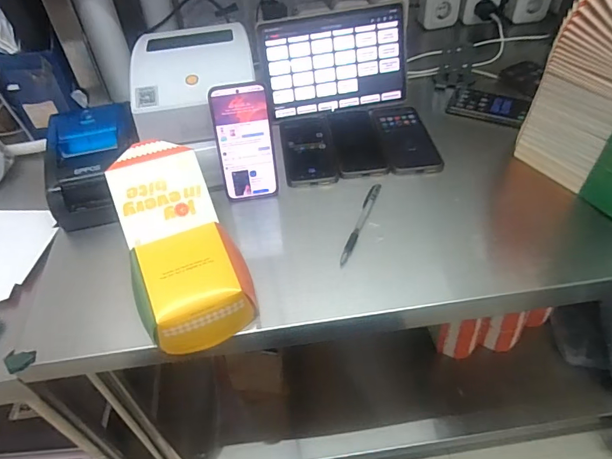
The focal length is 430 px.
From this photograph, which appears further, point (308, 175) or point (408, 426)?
point (408, 426)

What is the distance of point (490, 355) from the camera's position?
1.16 m

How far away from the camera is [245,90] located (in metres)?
0.55

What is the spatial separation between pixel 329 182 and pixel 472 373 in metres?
0.80

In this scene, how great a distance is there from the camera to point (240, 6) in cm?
100.0

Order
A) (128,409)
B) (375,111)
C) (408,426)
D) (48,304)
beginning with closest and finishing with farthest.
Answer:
(48,304) → (128,409) → (375,111) → (408,426)

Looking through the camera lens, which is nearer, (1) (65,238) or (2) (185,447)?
(1) (65,238)

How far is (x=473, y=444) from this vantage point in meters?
1.05

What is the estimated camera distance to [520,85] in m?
0.79

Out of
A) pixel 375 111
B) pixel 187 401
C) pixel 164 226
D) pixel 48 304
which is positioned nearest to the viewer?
pixel 164 226

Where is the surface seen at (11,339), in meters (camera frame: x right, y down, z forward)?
(-0.378, 0.141, 0.532)

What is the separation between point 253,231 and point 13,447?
864 mm

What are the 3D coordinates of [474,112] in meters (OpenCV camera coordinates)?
(0.283, -0.199, 0.742)

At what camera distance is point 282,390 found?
102.3 centimetres

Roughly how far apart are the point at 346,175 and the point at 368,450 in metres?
0.74

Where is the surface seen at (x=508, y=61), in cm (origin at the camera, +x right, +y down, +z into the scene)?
(47.3, -39.6, 103.3)

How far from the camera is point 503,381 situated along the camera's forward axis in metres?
1.17

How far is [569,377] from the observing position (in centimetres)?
112.4

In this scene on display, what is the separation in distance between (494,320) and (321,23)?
0.81m

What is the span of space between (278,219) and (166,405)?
748 mm

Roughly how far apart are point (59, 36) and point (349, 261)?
58.8 centimetres

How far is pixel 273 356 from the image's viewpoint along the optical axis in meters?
0.99

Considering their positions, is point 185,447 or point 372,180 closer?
point 372,180
